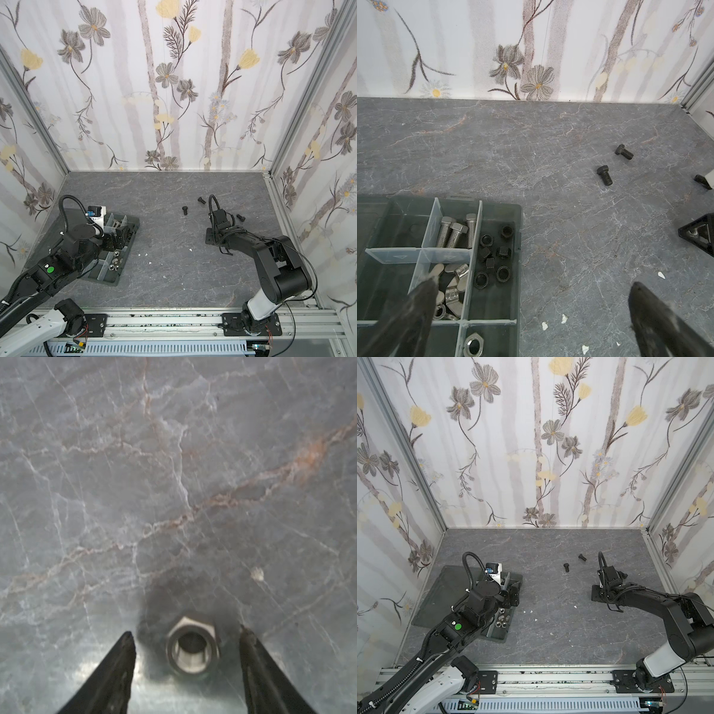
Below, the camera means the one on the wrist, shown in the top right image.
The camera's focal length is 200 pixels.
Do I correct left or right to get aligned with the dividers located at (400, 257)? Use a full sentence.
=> In the photo, the dividers located at (400, 257) is found to the left of the gripper.
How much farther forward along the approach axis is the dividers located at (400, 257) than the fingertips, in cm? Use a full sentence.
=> In the pointing direction, the distance still to close between the jaws and the dividers located at (400, 257) is 13.2cm.
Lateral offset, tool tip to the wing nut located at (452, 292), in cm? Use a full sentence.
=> The side-to-side move that centers the gripper on the wing nut located at (452, 292) is 10.4cm left.
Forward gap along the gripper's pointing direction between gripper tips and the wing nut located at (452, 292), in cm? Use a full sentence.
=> Along where the gripper points, the separation between its tips and the wing nut located at (452, 292) is 11.1cm.
